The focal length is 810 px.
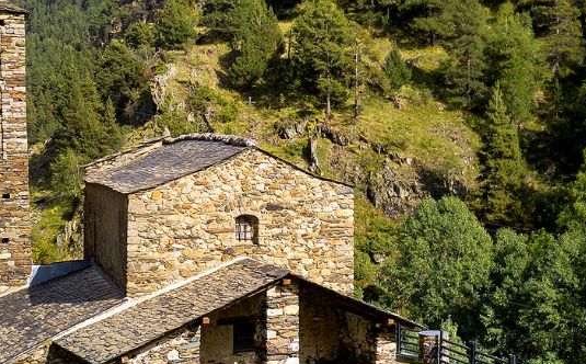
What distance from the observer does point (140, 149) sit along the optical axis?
2934 cm

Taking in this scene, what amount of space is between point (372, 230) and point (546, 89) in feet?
62.5

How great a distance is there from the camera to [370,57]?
191ft

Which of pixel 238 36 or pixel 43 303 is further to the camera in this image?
pixel 238 36

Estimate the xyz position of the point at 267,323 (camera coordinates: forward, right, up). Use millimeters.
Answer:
(18576, -504, -3160)

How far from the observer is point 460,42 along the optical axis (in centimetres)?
5580

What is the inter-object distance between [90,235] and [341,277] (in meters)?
8.84

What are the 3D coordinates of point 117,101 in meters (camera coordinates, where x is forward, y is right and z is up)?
(67.50, -13.75, 6.53)

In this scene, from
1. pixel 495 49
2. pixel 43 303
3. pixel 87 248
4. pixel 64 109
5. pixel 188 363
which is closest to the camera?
pixel 188 363

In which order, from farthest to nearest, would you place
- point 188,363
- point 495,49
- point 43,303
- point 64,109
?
1. point 64,109
2. point 495,49
3. point 43,303
4. point 188,363

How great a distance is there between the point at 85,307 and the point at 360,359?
22.1 feet

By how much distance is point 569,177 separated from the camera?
4839 centimetres

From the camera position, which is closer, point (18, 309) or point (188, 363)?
point (188, 363)

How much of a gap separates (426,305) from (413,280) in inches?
48.0

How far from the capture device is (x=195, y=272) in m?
20.4

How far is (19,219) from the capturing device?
24229mm

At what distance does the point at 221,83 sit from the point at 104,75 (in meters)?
11.9

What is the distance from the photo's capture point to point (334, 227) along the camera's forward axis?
71.1 feet

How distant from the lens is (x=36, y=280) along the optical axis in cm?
2473

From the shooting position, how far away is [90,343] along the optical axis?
17908 mm

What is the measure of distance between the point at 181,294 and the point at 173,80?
4436cm

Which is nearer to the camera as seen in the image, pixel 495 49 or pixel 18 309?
pixel 18 309

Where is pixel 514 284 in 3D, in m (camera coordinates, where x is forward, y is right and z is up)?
(32.47, 9.08, -4.23)
